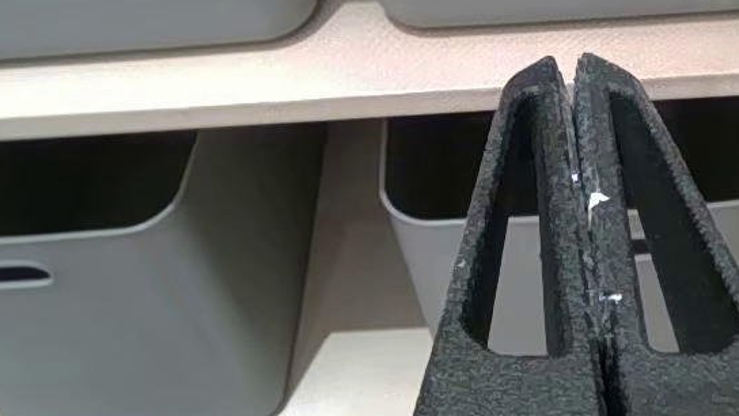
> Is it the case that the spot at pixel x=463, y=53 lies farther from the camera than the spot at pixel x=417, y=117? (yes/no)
no
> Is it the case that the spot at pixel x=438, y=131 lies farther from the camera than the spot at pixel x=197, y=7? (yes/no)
yes
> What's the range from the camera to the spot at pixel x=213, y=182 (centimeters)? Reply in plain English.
Estimated at 55.6 cm.
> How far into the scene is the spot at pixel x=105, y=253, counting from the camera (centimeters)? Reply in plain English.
I'd say 53.6 cm.
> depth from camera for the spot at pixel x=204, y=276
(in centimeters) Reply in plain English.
The camera is 57.0 cm from the spot at pixel x=204, y=276.
